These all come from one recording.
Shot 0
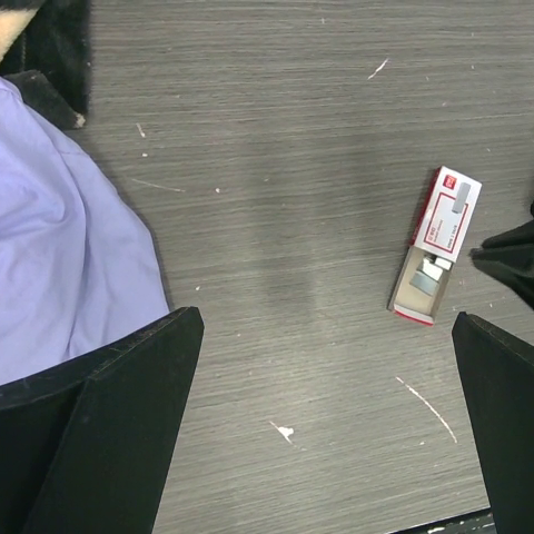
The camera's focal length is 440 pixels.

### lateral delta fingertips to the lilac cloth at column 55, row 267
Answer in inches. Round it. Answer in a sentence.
The arm's lateral step to align the jaws with the lilac cloth at column 55, row 267 is 7 inches left.

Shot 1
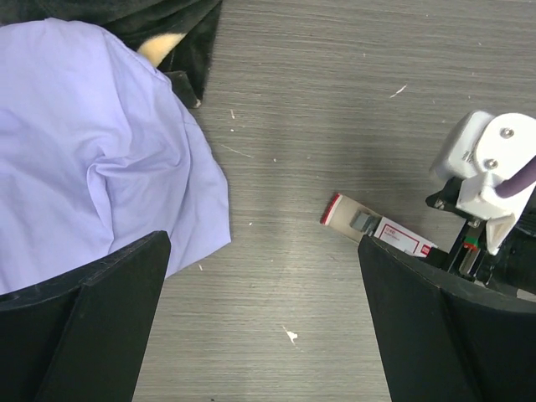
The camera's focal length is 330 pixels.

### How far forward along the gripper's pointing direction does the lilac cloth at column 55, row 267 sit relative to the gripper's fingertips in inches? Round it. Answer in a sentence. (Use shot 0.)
The forward offset of the lilac cloth at column 55, row 267 from the gripper's fingertips along the gripper's axis is 3 inches.

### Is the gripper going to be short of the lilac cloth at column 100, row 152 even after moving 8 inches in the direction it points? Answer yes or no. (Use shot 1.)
no

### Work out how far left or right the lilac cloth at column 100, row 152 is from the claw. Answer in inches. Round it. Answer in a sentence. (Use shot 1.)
Taken left-right from the claw, the lilac cloth at column 100, row 152 is located 6 inches left.

